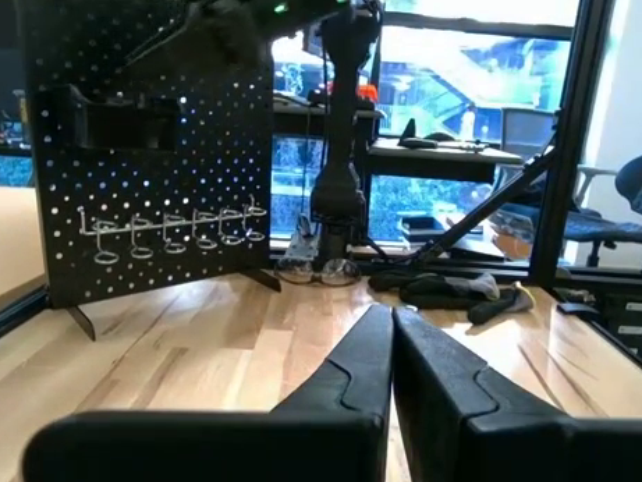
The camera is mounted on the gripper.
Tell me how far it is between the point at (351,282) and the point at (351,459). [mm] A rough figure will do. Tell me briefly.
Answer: approx 695 mm
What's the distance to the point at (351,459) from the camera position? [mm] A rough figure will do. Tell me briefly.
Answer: 35 mm, roughly.
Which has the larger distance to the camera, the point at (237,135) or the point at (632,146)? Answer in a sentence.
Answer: I think the point at (632,146).
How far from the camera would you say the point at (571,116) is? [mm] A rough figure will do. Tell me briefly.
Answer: 685 mm, roughly.
